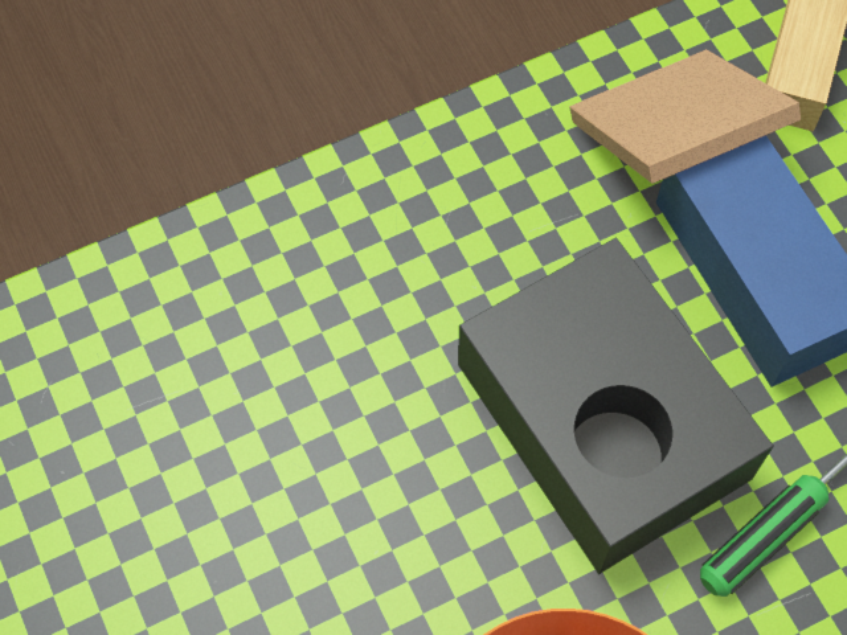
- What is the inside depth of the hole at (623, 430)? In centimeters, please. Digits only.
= 3.3
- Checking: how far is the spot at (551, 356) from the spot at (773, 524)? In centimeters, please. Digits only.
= 11.7
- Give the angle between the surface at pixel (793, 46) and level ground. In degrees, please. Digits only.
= 0
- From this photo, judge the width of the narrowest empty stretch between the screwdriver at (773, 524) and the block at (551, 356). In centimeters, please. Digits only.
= 1.3
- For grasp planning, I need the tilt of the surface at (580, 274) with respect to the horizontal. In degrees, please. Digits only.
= 0
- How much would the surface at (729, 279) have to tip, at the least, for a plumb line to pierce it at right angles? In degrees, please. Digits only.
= 90
